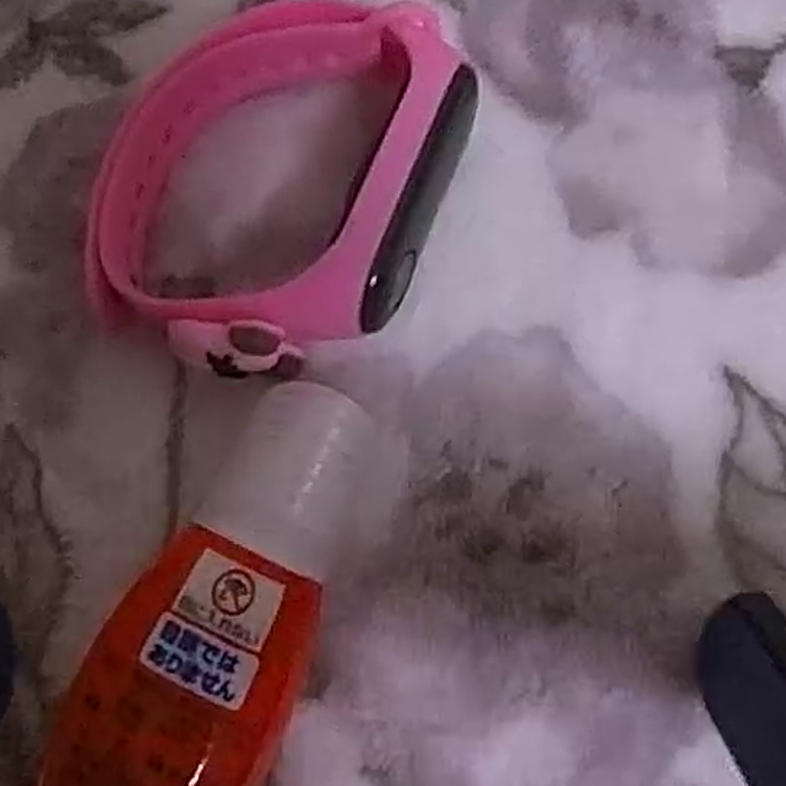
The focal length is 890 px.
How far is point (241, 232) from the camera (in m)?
0.14
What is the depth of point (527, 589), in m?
0.12
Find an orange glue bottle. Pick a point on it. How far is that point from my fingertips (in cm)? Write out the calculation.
Where the fingertips would meet: pixel (356, 586), depth ≈ 12.9 cm
Orange glue bottle: pixel (175, 710), depth ≈ 10.0 cm
Forward = object depth - fingertip depth = 10.0 - 12.9 = -2.9 cm
Right of the fingertips ≈ -2.2 cm
Down from the fingertips ≈ 0.8 cm
Straight-line distance = √(forward² + right² + down²) = √((-2.9)² + (-2.2)² + 0.8²) = 3.7 cm
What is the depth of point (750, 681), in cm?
9.4
